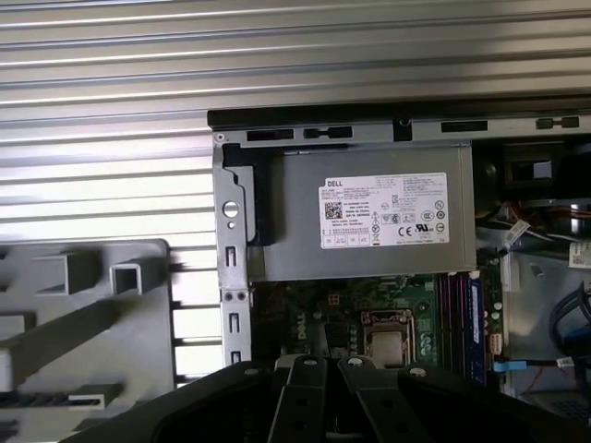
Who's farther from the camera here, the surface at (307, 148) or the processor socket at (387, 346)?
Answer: processor socket at (387, 346)
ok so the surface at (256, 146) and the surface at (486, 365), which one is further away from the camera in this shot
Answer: surface at (486, 365)
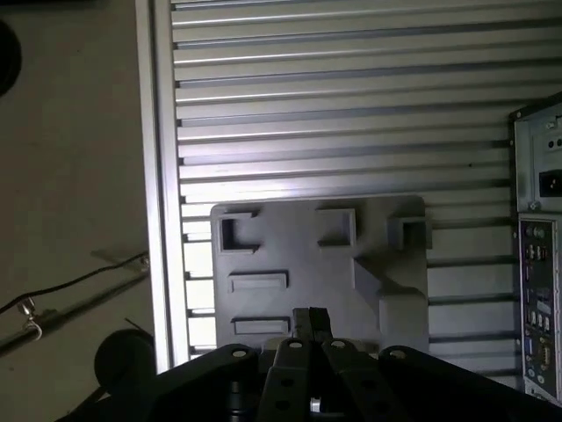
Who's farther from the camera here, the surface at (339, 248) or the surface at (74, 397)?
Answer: surface at (74, 397)
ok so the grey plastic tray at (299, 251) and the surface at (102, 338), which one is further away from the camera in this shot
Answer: surface at (102, 338)
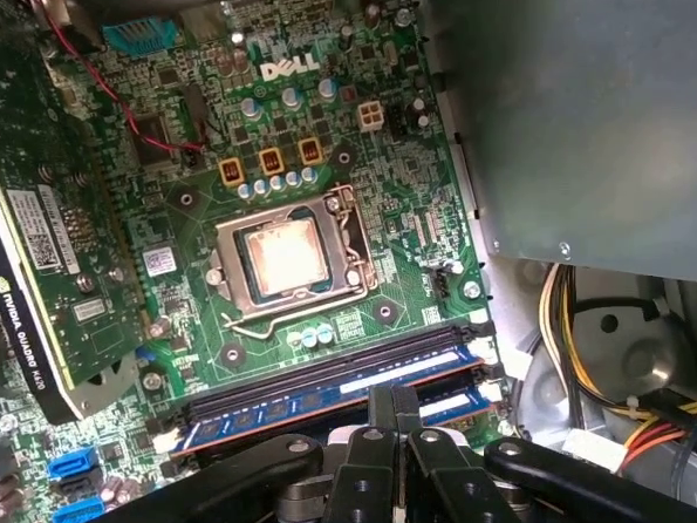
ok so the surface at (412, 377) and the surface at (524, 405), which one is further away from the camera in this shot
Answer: surface at (524, 405)
